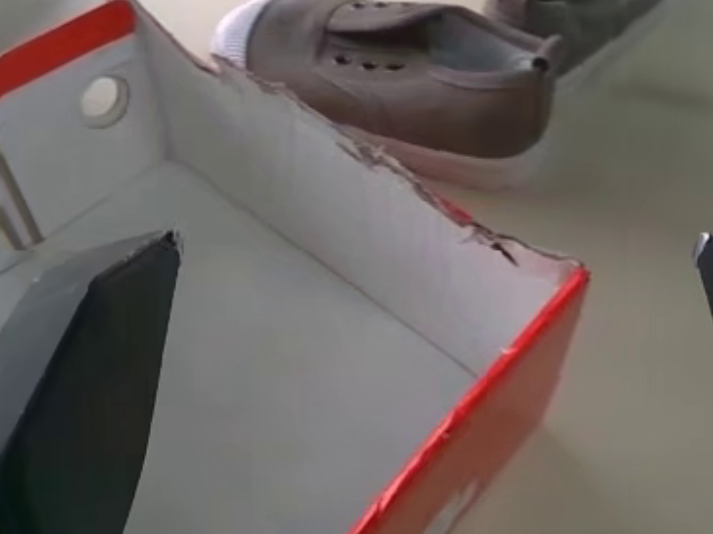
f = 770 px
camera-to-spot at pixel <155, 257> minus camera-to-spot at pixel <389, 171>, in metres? -0.118
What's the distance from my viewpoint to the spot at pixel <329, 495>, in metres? 0.231
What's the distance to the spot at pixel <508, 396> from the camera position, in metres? 0.183
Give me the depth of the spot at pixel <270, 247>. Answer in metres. 0.283
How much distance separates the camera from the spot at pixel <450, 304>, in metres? 0.234
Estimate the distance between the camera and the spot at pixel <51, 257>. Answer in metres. 0.280
